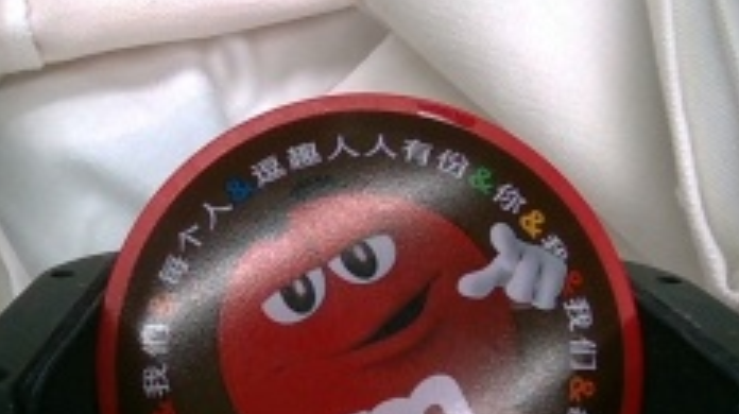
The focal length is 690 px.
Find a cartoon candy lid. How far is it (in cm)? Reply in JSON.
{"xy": [371, 351], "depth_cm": 8.0}
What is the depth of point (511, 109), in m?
0.161
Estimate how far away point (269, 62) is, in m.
0.195
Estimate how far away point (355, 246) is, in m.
0.081
